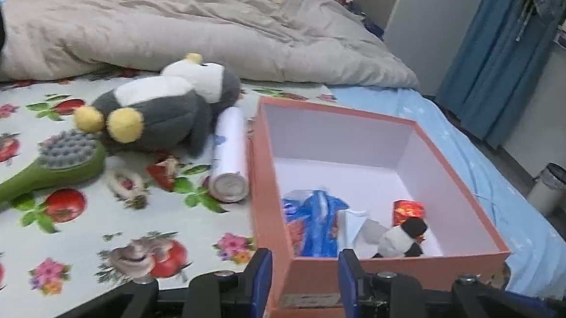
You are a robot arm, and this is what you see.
### Please determine how far apart the white spray can @ (229, 161) and the blue plastic packet @ (314, 224) are.
17.4 centimeters

### closer one? the white spray can / the grey duvet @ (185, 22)
The white spray can

### what's the real distance the small trinket @ (126, 185) to the small panda plush @ (400, 239)
40.2 centimeters

### Pick the nearer of the small panda plush and the flowered sheet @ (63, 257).
The flowered sheet

### Now find how far the flowered sheet is from the grey duvet.
62.5 centimeters

### Could a parallel gripper set to 2 centimeters close around the white spray can? Return a boolean.
False

### ok so the bin and the green brush, which one is further away from the camera in this shot
The bin

